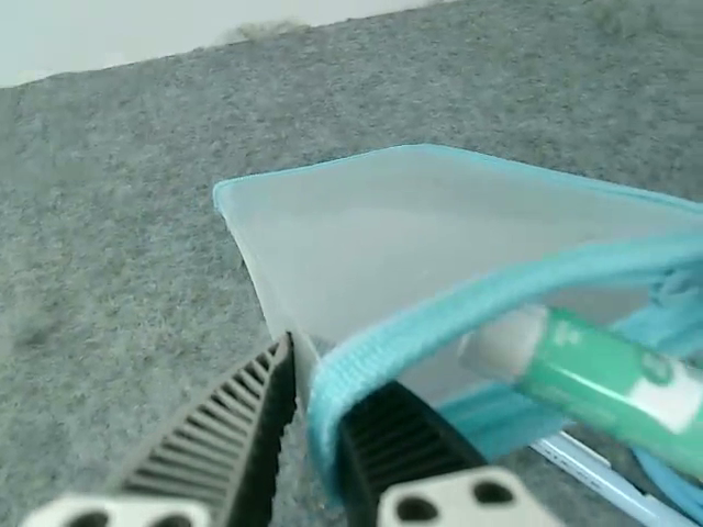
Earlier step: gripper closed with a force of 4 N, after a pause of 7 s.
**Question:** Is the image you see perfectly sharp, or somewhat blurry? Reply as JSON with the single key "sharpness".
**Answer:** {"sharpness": "somewhat blurry"}

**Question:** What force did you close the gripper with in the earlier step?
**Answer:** You closed the gripper with a force of 4 N.

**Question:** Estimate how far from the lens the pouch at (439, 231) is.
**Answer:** Approximately 21.8 cm.

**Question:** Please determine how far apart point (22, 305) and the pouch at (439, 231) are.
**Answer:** Somewhere around 20.2 cm.

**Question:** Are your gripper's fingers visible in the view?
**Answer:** Yes, your gripper's fingers are visible.

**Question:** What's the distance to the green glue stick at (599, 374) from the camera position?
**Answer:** 10.6 cm or so.

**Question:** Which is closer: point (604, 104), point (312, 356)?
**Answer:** Point (312, 356) is closer.

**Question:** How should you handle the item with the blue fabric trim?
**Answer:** Grip the trim gently, without tearing

